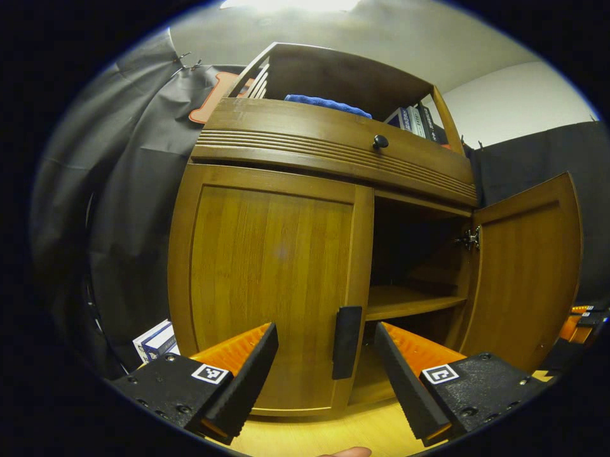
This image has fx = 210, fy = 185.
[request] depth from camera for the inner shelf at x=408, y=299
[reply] 35.1 centimetres
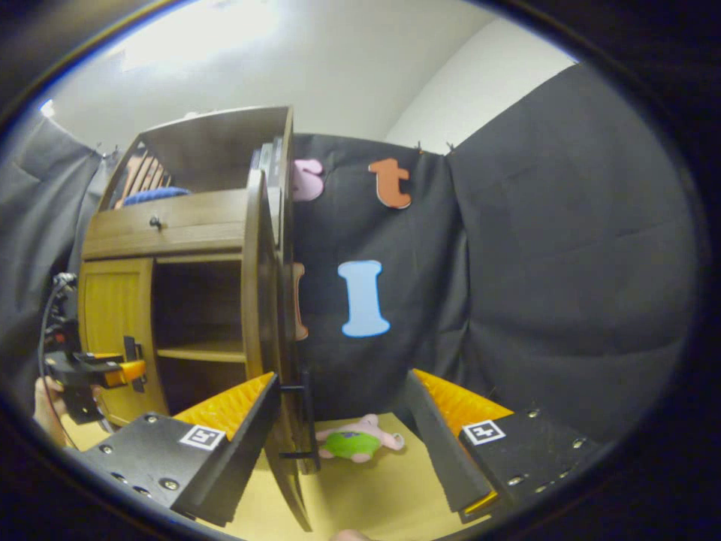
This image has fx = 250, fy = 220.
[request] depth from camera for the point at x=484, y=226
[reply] 92.3 centimetres
